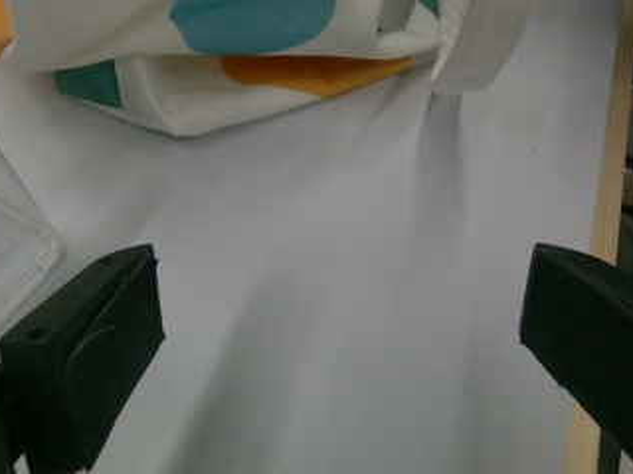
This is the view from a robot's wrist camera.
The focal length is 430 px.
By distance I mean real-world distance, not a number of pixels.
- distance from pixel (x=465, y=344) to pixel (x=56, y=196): 17.8 cm.
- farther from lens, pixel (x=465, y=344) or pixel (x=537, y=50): Pixel (x=537, y=50).
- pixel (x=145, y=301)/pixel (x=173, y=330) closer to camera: Pixel (x=145, y=301).
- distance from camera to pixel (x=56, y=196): 17.2 cm.
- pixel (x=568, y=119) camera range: 26.1 cm.
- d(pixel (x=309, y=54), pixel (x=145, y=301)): 14.6 cm.
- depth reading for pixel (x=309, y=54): 19.1 cm.
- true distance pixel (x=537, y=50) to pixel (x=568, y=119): 6.3 cm.
